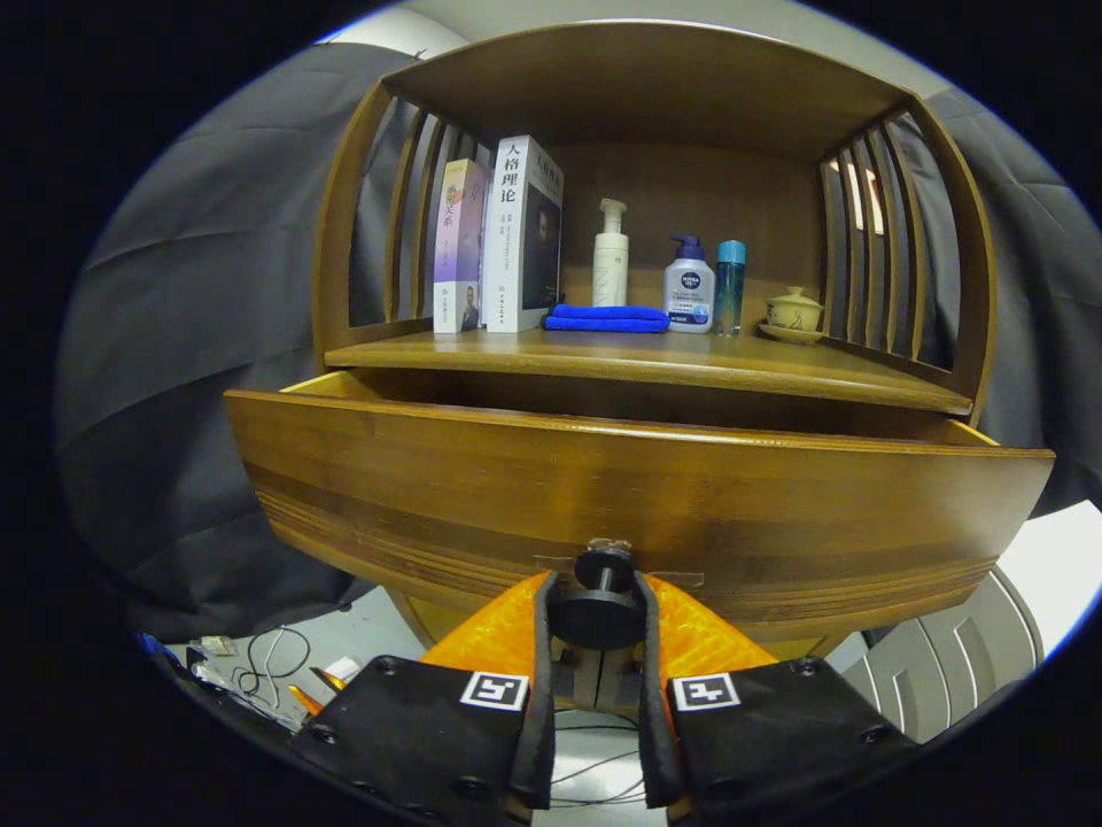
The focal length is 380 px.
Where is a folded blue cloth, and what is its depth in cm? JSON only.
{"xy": [605, 314], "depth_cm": 38.6}
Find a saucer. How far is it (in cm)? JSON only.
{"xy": [791, 334], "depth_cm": 41.3}
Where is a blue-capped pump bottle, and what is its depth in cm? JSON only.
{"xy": [689, 287], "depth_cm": 40.5}
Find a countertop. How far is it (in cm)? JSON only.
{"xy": [665, 358], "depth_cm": 24.2}
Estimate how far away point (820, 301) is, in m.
0.476
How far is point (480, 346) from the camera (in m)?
0.271
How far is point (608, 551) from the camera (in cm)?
13.2
